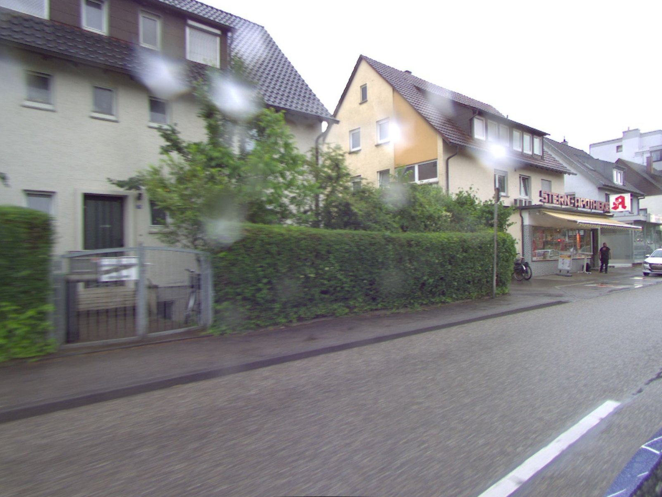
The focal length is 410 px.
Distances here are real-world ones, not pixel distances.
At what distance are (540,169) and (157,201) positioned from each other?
24161 millimetres

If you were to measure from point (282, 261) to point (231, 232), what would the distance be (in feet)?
3.54

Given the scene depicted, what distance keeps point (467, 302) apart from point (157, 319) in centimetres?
817

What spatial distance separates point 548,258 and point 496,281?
11.3 meters

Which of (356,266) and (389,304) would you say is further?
(389,304)

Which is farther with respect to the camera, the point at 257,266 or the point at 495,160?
the point at 495,160

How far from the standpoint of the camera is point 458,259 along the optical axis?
1027cm

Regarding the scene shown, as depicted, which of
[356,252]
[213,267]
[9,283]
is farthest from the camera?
[356,252]

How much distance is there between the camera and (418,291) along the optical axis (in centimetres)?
961

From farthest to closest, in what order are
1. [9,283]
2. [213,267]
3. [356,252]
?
[356,252], [213,267], [9,283]

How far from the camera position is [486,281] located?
451 inches

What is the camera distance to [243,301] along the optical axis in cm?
677

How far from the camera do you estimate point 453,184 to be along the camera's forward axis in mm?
19274

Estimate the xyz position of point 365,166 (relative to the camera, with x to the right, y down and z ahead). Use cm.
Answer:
(190, -438, 2284)

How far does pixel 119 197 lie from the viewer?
10480mm

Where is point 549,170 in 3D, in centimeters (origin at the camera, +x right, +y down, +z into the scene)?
(1354, -465, 2557)

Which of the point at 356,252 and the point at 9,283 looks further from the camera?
the point at 356,252

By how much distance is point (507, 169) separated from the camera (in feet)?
74.1

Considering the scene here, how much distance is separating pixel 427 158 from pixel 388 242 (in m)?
11.8

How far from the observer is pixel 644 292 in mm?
14040

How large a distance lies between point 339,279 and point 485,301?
15.2ft

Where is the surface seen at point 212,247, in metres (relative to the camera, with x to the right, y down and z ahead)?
(-1.92, -0.01, 6.58)

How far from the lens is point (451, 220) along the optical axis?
45.1ft
